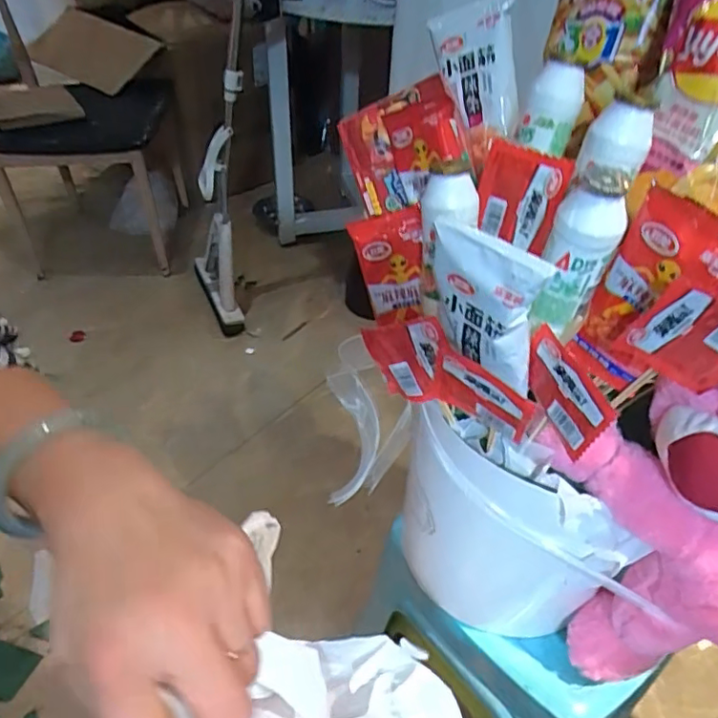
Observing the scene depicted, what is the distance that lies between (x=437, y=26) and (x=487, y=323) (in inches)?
11.76

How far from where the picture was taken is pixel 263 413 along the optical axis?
4.510 feet

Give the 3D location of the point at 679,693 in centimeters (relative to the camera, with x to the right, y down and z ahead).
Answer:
(52.9, 55.3, 96.3)

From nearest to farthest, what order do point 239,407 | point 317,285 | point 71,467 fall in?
point 71,467
point 239,407
point 317,285

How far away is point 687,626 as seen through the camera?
415 millimetres

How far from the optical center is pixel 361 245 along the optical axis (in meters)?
0.447

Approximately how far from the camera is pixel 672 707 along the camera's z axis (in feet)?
3.096

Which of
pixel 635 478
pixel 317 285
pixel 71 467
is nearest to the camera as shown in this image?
pixel 71 467

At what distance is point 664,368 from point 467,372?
11.7cm

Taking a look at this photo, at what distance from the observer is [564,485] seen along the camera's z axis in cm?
39.3

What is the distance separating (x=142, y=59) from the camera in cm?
179.5

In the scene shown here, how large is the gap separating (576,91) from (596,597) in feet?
1.378

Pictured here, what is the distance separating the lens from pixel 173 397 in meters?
1.465

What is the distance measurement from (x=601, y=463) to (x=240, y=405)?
1.140m

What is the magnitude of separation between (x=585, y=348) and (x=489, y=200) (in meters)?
0.121

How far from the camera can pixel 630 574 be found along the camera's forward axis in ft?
1.461

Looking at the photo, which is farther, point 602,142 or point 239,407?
point 239,407

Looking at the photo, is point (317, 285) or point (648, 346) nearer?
point (648, 346)

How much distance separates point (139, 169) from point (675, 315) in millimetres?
1833

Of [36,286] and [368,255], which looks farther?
[36,286]

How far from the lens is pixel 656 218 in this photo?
31.3 centimetres

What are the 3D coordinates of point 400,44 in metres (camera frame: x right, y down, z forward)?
(0.090, -0.680, 1.259)

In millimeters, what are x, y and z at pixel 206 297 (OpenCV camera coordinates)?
(-418, -169, 1598)
